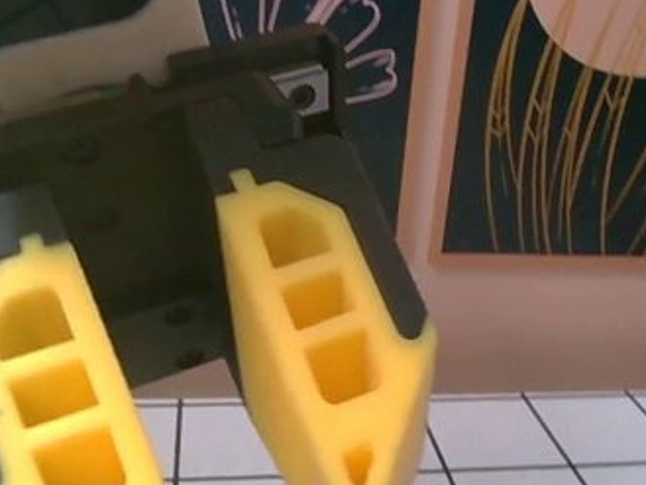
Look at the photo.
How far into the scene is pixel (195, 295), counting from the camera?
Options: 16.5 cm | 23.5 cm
16.5 cm

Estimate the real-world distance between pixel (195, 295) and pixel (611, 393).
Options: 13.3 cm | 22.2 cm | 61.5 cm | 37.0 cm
61.5 cm

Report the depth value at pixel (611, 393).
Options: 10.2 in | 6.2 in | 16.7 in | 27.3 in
27.3 in

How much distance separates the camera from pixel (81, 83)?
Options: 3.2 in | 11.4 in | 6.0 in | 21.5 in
6.0 in

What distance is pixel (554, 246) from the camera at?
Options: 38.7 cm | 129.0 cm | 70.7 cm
70.7 cm

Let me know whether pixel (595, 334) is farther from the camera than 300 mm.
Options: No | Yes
Yes

